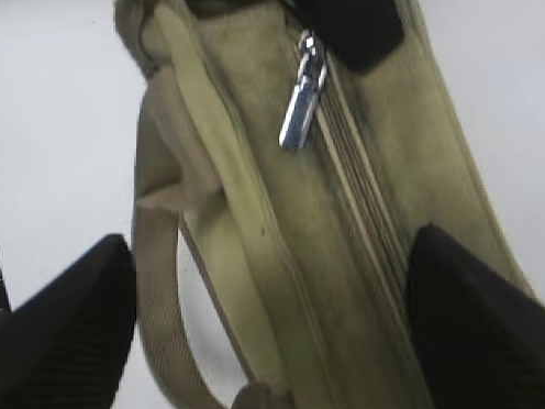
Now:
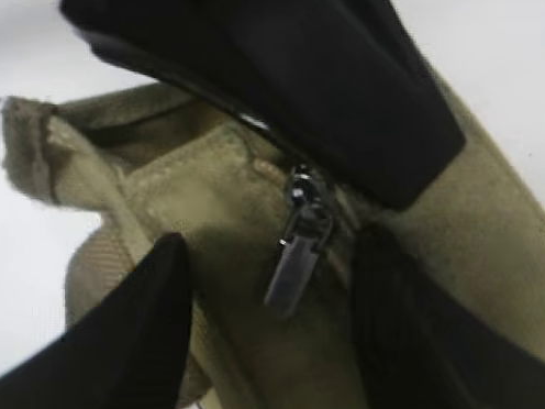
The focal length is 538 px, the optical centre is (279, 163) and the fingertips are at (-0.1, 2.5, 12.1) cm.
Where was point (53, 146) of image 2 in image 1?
out of view
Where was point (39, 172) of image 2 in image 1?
[135, 14]
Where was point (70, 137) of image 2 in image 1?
out of view
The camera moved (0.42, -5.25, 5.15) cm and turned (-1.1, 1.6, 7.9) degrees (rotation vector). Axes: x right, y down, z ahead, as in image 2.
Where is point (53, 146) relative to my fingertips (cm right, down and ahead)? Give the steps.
Same point in image 1: out of view, so can't triangulate
Depth by eye ≈ 13.6 cm
Right of the camera = (x − centre x) × depth / focal length = (53 − 279) × 13.6 / 538 = -5.7 cm
Down from the camera = (y − centre y) × depth / focal length = (146 − 163) × 13.6 / 538 = -0.4 cm
Offset = (right, down, depth) − fingertips = (-5.7, -0.4, 13.6) − (-0.1, 2.5, 12.1) = (-5.6, -2.9, 1.5) cm
Between the fingers? no
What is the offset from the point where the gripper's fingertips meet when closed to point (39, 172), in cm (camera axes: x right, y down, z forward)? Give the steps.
Same point in image 1: (135, 14)
Lens distortion: small
With the camera's turn undone = (135, 14) rotated by (1.1, -1.6, -7.9) degrees = (98, 24)
Disparity in y = 24 − 172 = -148 px
Pixels from centre = 24 − 163 = -139 px
Depth = (focal length × move down − pixels from centre × move ahead) / disparity = (538 × (-5.25) − (-139) × 5.15) / (-148) = (-2824.5 − (-715.85)) / (-148) = -2108.65 / (-148) = 14.2 cm
Right of the camera = (x − centre x) × depth / focal length = (39 − 279) × 14.2 / 538 = -6.3 cm
Down from the camera = (y − centre y) × depth / focal length = (172 − 163) × 14.2 / 538 = 0.2 cm
Offset = (right, down, depth) − fingertips = (-6.3, 0.2, 14.2) − (-0.1, 2.5, 12.1) = (-6.2, -2.3, 2.1) cm
Between the fingers? no
